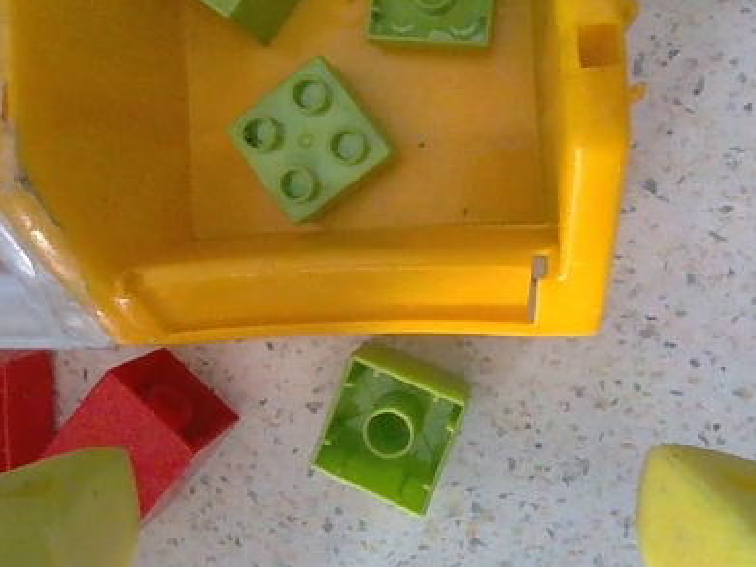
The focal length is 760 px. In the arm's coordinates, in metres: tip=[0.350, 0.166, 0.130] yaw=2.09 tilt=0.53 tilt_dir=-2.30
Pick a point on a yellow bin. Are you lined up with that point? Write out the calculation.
Yellow bin: pixel (585, 22)
Spot straight below the gripper: (461, 347)
Offset right in the image ≈ 0.029 m
Offset up in the image ≈ 0.066 m
Image right, in the arm's axes = (cos(yaw), sin(yaw)) = (cos(2.09), sin(2.09)) = (-0.496, 0.868)
Image up, in the arm's axes = (-sin(yaw), cos(yaw)) = (-0.868, -0.496)
Move = offset right × image right + offset up × image up = 0.029 × (-0.496, 0.868) + 0.066 × (-0.868, -0.496) = (-0.072, -0.008) m
Goal = tip + move = (0.350, 0.166) + (-0.072, -0.008) = (0.278, 0.158) m
Length of the move = √((-0.072)² + (-0.008)²) = 0.072 m
Lined up (within 0.02 m)? 0.072 ≥ 0.02, so no
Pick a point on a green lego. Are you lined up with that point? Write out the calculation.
Green lego: pixel (391, 426)
Spot straight below the gripper: (461, 347)
Offset right in the image ≈ -0.016 m
Offset up in the image ≈ -0.018 m
Image right, in the arm's axes = (cos(yaw), sin(yaw)) = (cos(2.09), sin(2.09)) = (-0.496, 0.868)
Image up, in the arm's axes = (-sin(yaw), cos(yaw)) = (-0.868, -0.496)
Move = offset right × image right + offset up × image up = -0.016 × (-0.496, 0.868) + (-0.018) × (-0.868, -0.496) = (0.024, -0.005) m
Goal = tip + move = (0.350, 0.166) + (0.024, -0.005) = (0.374, 0.161) m
Length of the move = √(0.024² + (-0.005)²) = 0.025 m
Lined up (within 0.02 m)? 0.025 ≥ 0.02, so no
